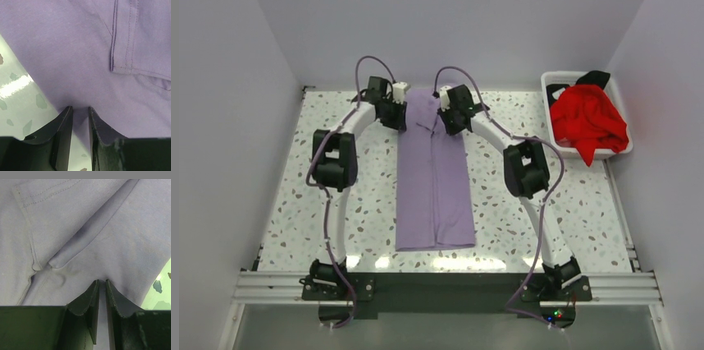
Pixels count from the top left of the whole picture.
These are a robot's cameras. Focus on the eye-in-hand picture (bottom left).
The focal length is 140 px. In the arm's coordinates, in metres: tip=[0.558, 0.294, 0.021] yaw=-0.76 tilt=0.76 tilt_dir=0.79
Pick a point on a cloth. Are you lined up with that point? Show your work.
Cloth: pixel (121, 233)
Spot straight below the gripper: (101, 283)
Gap right in the image ~ 0.020 m
Gap up in the image ~ 0.052 m
Image right, in the arm's axes = (cos(yaw), sin(yaw)) = (cos(-0.76), sin(-0.76)) = (0.725, -0.689)
Image up, in the arm's axes = (-sin(yaw), cos(yaw)) = (0.689, 0.725)
Move = gap right * image right + gap up * image up = 0.020 * (0.725, -0.689) + 0.052 * (0.689, 0.725) = (0.050, 0.024) m
New position = tip + move = (0.558, 0.294) + (0.050, 0.024) = (0.608, 0.318) m
Length of the move = sqrt(0.050**2 + 0.024**2) = 0.055 m
Lined up (within 0.02 m)? 0.055 >= 0.02, so no
